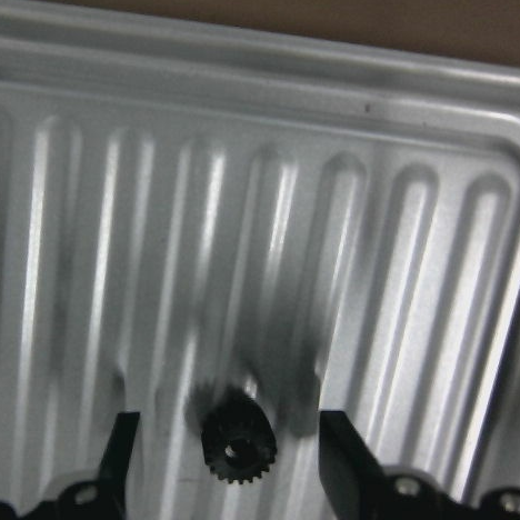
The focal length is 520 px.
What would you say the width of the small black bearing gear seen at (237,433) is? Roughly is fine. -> 23 millimeters
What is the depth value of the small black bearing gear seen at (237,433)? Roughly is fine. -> 147 millimeters
